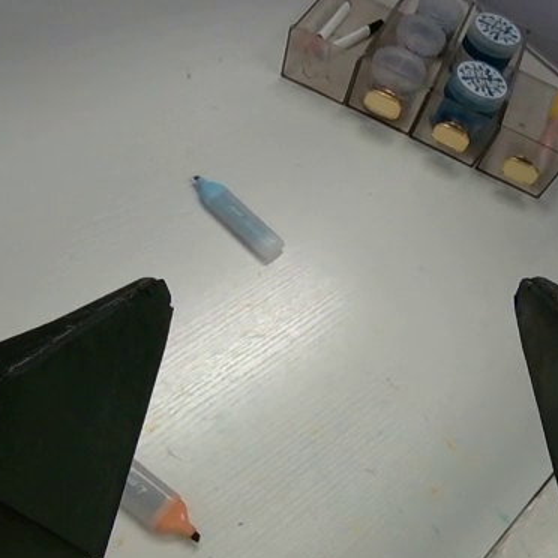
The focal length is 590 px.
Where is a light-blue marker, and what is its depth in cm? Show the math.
Position in the image: (245, 224)
Opposite edges: (194, 177), (277, 255)
Size in pixels = √((277 - 194)² + (255 - 177)²) = 114 px
Real size ≈ 10.3 cm
Distance from the camera = focal length · real size / size in pixels = 590 · 10.3 / 114 = 53.3 cm
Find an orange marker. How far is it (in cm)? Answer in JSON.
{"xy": [152, 501], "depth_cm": 35.9}
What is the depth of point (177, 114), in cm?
56.7
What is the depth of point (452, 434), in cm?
45.6
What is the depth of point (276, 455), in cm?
40.8
